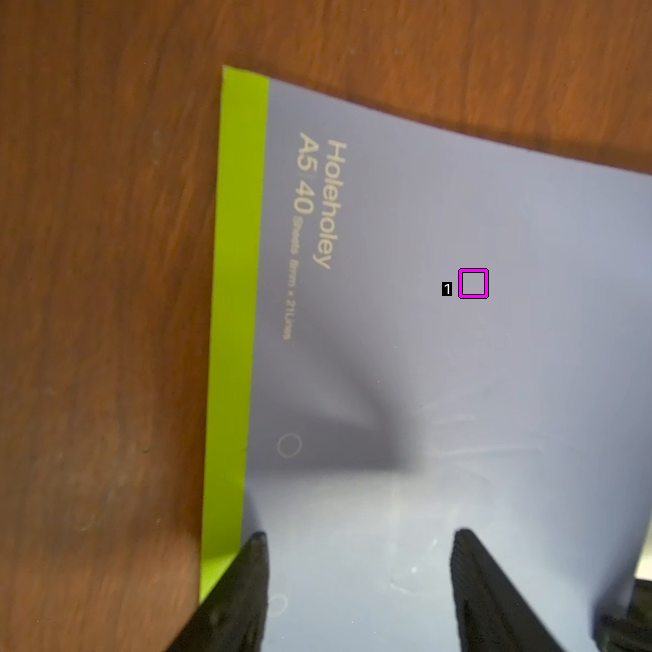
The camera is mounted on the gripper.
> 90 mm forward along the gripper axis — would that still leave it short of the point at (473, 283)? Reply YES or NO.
NO.
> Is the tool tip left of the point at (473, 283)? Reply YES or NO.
YES.
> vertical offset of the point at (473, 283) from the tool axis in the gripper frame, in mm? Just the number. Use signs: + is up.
51
